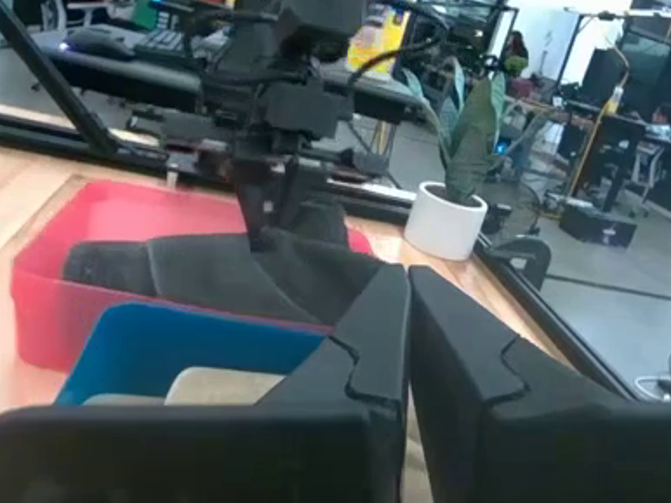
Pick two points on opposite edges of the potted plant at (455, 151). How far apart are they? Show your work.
Actual size: about 21.7 cm
Opposite edges: (455, 93), (455, 260)
Apparent size = 260 - 93 = 167 px
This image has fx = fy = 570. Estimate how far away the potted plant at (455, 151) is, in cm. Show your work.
Depth = focal length * actual size / apparent size = 570 * 21.7 / 167 = 74.1 cm
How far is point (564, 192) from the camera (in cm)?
380.6
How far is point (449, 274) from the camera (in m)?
0.687
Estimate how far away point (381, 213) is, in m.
0.819
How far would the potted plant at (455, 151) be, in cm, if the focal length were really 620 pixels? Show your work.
Depth = focal length * actual size / apparent size = 620 * 21.7 / 167 = 80.6 cm
